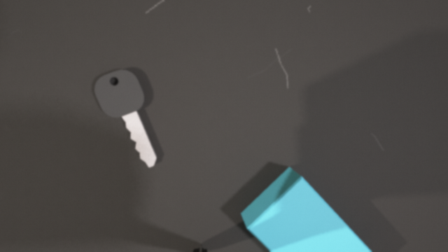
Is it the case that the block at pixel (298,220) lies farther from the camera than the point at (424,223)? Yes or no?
No.
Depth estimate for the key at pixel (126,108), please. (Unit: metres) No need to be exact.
0.14m.
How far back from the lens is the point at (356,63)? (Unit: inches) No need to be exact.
6in.
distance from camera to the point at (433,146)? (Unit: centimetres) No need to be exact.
16cm.
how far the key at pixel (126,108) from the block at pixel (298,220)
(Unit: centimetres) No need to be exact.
10cm.
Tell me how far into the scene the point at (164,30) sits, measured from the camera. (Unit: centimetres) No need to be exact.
14cm.
